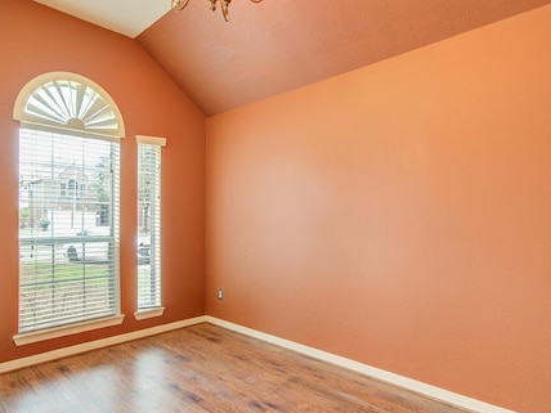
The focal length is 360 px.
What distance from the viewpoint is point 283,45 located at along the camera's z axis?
10.5ft

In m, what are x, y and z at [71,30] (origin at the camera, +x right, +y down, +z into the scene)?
(-1.91, -1.65, 3.21)

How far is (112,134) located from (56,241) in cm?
117

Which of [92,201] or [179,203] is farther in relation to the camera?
[179,203]

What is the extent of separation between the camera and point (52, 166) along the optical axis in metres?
3.06

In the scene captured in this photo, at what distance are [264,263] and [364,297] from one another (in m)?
1.15

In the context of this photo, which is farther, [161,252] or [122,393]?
[161,252]

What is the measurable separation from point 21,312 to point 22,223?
76cm

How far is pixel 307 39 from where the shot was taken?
3064mm

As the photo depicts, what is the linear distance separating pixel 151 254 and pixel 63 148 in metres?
1.39

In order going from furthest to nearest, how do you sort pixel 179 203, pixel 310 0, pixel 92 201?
1. pixel 179 203
2. pixel 92 201
3. pixel 310 0

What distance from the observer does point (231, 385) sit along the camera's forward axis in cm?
272

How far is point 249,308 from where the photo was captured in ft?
12.9

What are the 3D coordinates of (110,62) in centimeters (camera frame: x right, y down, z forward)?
(-167, -144, 348)

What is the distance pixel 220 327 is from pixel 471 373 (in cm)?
253

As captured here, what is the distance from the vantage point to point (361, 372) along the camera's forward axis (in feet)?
10.0

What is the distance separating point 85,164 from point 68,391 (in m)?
1.98

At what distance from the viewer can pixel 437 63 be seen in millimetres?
2788

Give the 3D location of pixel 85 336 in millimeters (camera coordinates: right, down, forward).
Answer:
(-1830, 1250, 3243)

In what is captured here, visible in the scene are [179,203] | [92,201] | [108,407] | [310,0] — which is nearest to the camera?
[108,407]

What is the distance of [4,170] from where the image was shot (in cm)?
275

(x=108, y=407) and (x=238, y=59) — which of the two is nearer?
(x=108, y=407)

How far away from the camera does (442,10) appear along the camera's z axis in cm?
259
